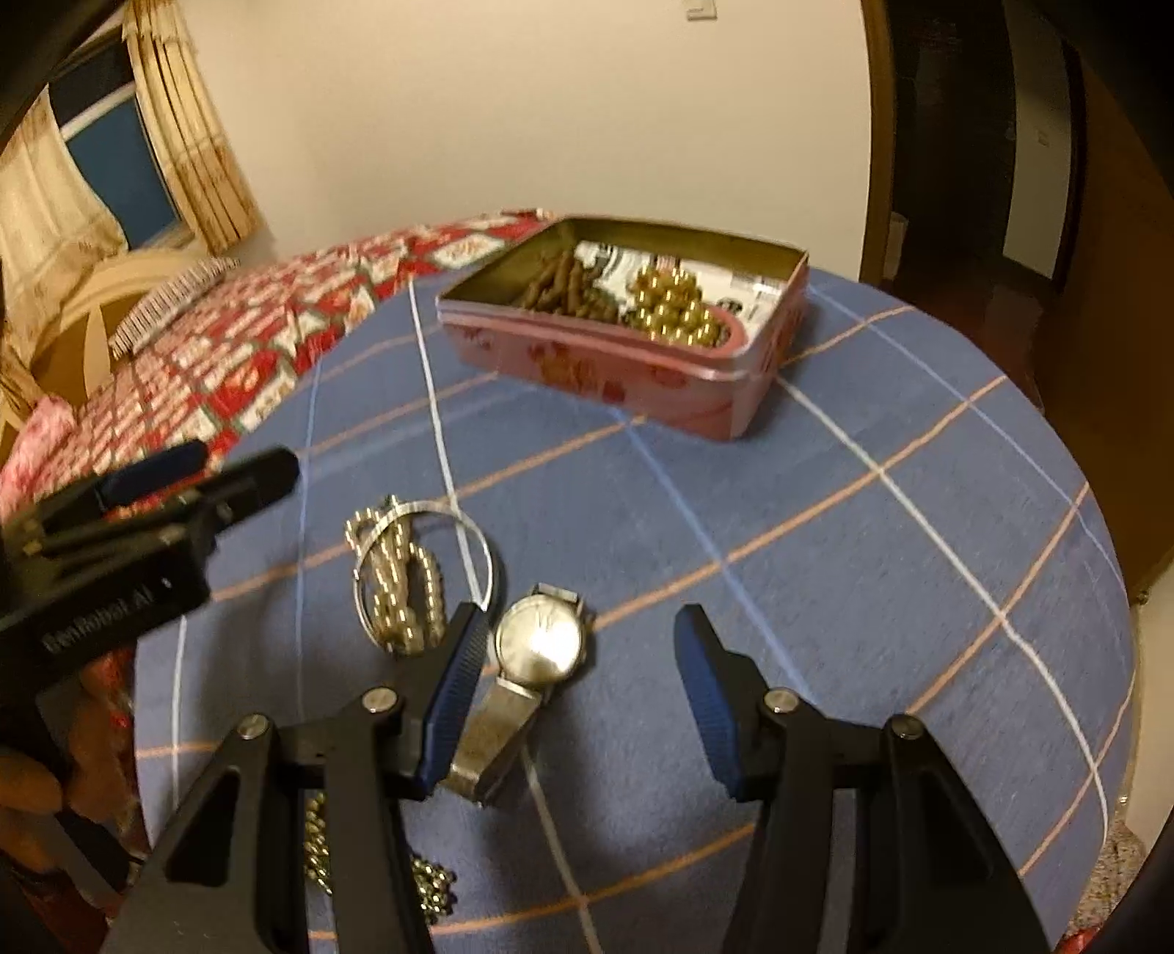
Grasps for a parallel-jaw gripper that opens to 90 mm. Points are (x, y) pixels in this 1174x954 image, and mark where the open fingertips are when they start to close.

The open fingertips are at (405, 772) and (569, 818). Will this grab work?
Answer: Yes

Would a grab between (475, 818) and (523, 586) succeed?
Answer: Yes

